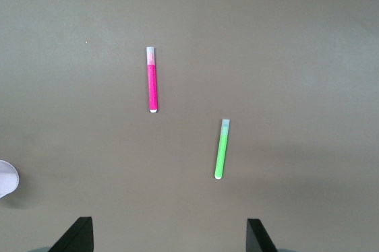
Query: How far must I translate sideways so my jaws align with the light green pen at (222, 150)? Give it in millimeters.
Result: 84 mm to the right or so.
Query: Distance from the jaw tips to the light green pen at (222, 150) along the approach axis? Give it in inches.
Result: It's 16 in.
